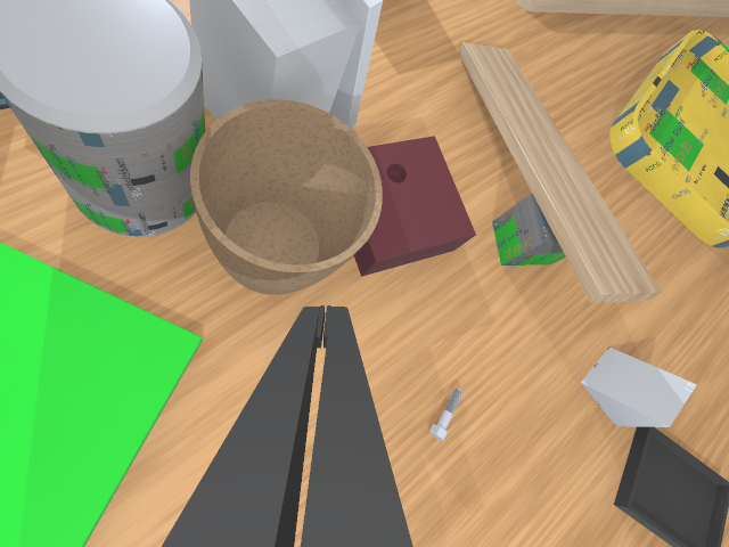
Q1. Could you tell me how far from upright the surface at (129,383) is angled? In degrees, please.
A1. ~90 degrees

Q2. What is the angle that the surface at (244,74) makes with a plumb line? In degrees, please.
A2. ~0 degrees

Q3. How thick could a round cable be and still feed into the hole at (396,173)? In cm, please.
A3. ~1.4 centimeters

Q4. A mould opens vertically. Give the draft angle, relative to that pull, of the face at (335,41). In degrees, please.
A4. ~0 degrees

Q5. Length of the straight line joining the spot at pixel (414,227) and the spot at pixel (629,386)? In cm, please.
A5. ~18.3 centimeters

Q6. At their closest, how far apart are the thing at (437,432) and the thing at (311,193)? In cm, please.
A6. ~10.9 centimeters

